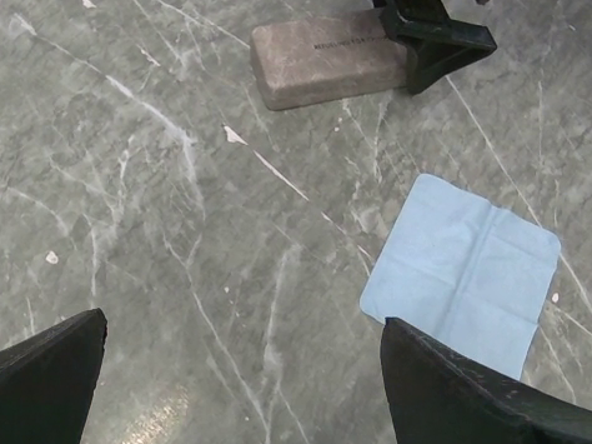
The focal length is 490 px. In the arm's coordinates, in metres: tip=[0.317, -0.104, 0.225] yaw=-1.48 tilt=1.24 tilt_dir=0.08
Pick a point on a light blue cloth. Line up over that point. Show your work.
Light blue cloth: pixel (463, 270)
Where the gripper would land: (238, 398)
Offset right in the image: about 0.178 m
Offset up in the image: about 0.102 m
Image right, in the arm's axes = (cos(yaw), sin(yaw)) = (cos(-1.48), sin(-1.48)) = (0.091, -0.996)
Image up, in the arm's axes = (-sin(yaw), cos(yaw)) = (0.996, 0.091)
Move = offset right * image right + offset up * image up = 0.178 * (0.091, -0.996) + 0.102 * (0.996, 0.091) = (0.118, -0.168) m
New position = tip + move = (0.317, -0.104) + (0.118, -0.168) = (0.435, -0.272) m
Distance to move = sqrt(0.118^2 + (-0.168)^2) = 0.205 m
Lined up before moving (within 0.02 m)? 0.205 >= 0.02, so no
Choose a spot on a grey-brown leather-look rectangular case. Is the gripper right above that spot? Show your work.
Grey-brown leather-look rectangular case: pixel (319, 59)
Where the gripper would land: (238, 398)
Offset right in the image: about 0.059 m
Offset up in the image: about 0.272 m
Image right, in the arm's axes = (cos(yaw), sin(yaw)) = (cos(-1.48), sin(-1.48)) = (0.091, -0.996)
Image up, in the arm's axes = (-sin(yaw), cos(yaw)) = (0.996, 0.091)
Move = offset right * image right + offset up * image up = 0.059 * (0.091, -0.996) + 0.272 * (0.996, 0.091) = (0.276, -0.034) m
New position = tip + move = (0.317, -0.104) + (0.276, -0.034) = (0.593, -0.138) m
Distance to move = sqrt(0.276^2 + (-0.034)^2) = 0.278 m
Lined up (within 0.02 m)? 0.278 >= 0.02, so no
